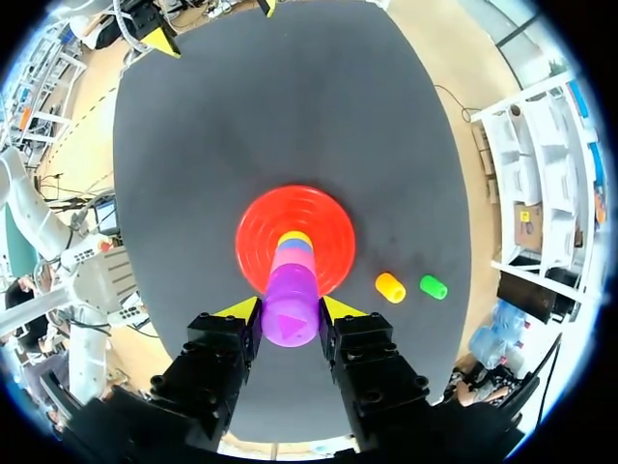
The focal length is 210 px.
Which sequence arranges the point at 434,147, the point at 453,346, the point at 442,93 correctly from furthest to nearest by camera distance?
the point at 442,93 > the point at 453,346 > the point at 434,147

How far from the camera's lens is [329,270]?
0.28m

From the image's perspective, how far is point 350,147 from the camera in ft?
0.92

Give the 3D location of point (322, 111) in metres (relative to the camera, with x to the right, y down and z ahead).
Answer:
(0.037, -0.173, 0.274)

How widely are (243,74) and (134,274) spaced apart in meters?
0.43

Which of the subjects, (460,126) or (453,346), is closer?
(453,346)

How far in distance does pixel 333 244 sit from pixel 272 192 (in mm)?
107

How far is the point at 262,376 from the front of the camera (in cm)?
32.7

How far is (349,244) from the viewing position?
0.27 metres

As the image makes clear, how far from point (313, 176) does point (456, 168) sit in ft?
0.86

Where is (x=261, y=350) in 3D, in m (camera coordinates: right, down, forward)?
(-0.066, 0.226, 0.319)

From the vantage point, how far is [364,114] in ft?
0.89

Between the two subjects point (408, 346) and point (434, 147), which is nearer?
point (434, 147)

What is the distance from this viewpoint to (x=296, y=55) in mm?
260

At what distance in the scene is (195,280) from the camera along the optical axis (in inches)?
12.14

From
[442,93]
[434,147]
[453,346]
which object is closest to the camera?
[434,147]

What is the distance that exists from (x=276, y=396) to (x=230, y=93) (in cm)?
60.2

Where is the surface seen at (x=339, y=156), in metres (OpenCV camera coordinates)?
(0.061, -0.102, 0.282)

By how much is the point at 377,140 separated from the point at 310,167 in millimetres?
113

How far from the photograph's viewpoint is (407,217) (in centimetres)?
28.8

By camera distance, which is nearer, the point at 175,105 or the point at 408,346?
the point at 175,105

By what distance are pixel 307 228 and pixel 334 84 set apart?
234 millimetres

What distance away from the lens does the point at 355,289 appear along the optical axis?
303mm
